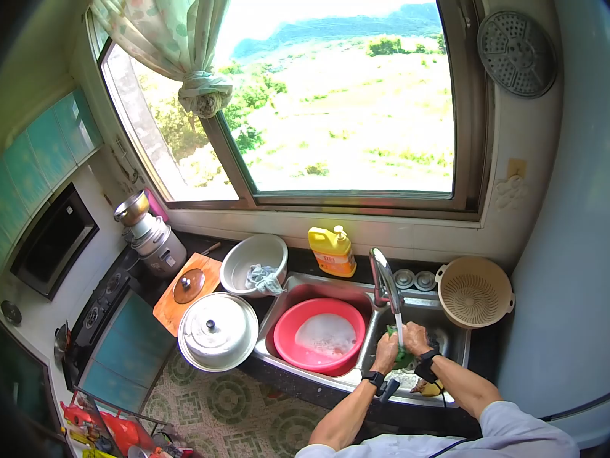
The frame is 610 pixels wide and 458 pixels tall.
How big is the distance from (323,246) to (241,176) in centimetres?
42.7

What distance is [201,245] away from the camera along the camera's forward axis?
1.878 metres

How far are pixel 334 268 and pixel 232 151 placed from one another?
23.16 inches

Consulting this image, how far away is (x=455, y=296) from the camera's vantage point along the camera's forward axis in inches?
25.80

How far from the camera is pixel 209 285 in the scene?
3.421ft

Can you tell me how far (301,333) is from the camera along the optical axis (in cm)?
90.9

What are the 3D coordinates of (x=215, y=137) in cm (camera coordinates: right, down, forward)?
(-34.2, -34.2, 78.9)

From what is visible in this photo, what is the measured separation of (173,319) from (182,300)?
0.109m

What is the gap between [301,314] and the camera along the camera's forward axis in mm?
876

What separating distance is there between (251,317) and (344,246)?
430 millimetres

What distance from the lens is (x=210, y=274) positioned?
1.097 meters

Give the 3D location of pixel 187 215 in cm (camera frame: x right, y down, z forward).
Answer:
(-77.2, -8.6, 138.7)

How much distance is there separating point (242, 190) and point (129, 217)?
0.703 meters

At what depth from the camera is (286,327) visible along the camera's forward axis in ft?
2.776

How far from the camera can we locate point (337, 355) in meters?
0.802

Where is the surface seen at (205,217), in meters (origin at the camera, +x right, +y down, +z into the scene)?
(-0.617, -0.070, 1.353)

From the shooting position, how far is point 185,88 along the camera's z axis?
1.725 feet
